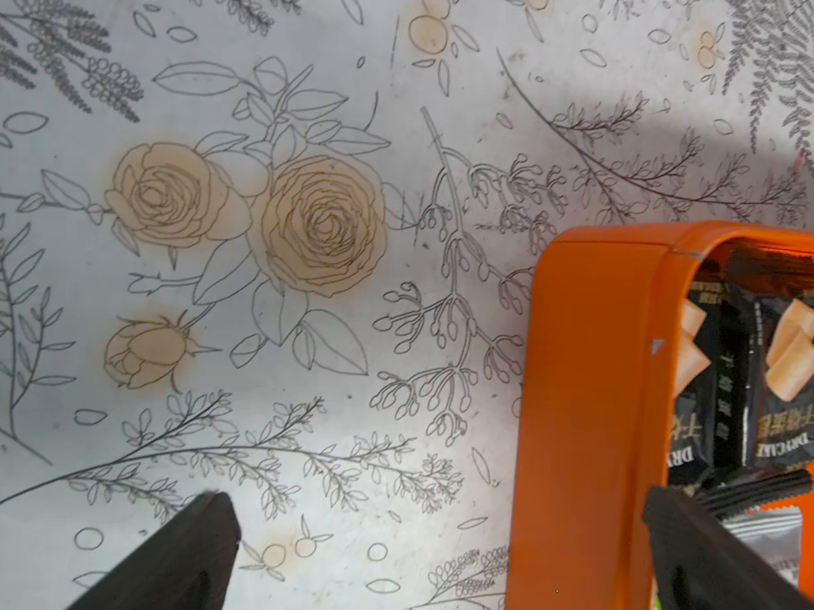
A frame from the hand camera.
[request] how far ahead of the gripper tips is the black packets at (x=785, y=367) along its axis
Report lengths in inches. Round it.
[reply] 2 inches
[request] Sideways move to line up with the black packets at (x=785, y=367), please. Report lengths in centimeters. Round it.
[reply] Right: 12 centimeters
